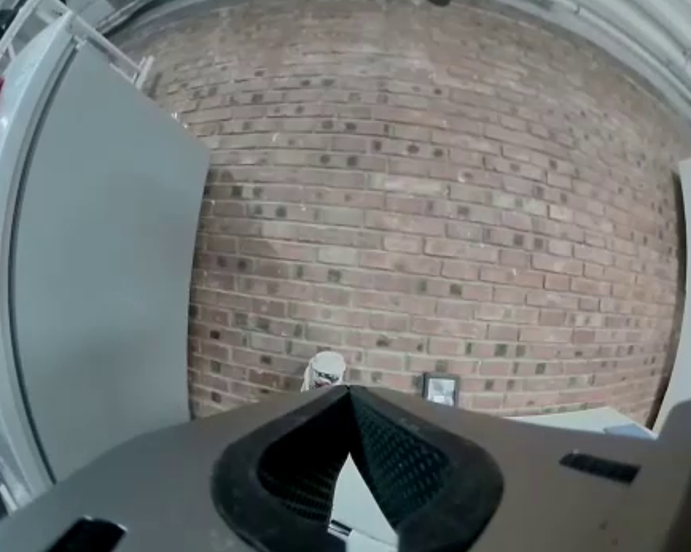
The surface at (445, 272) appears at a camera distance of 26 inches.
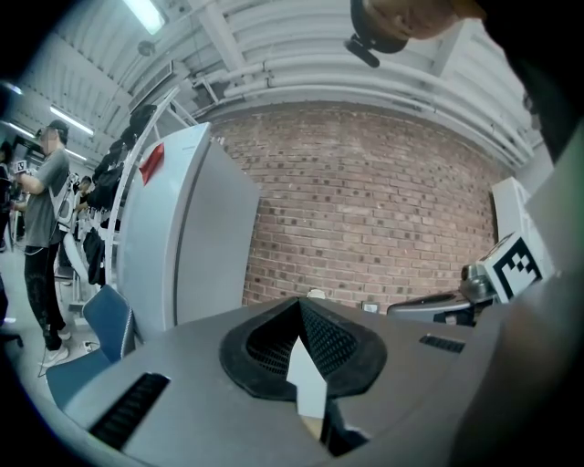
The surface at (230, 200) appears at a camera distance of 22 inches.
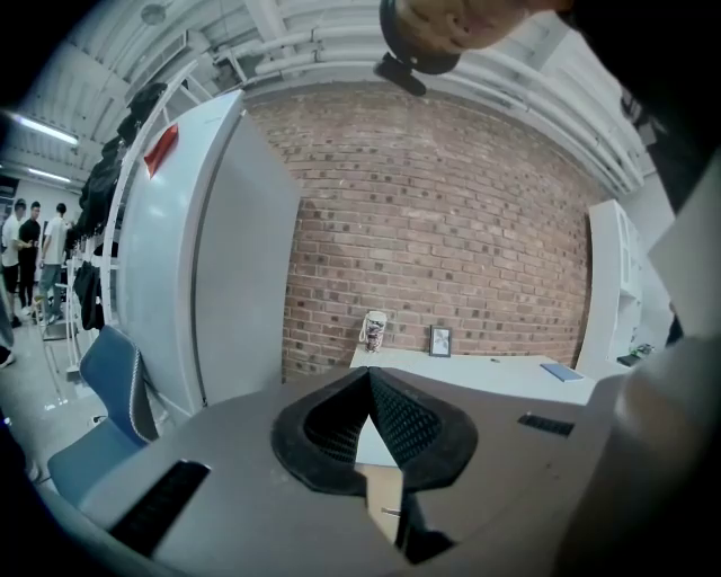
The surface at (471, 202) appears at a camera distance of 30 inches.
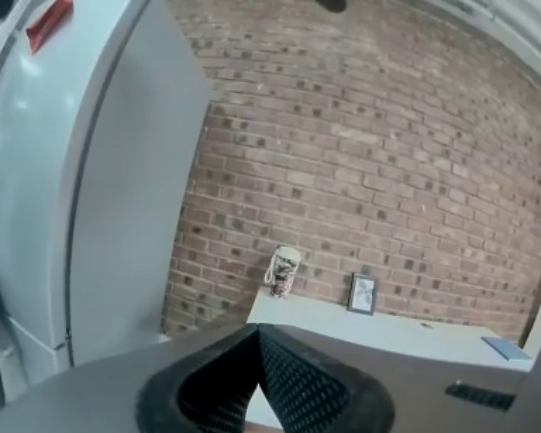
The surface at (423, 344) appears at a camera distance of 22 inches.
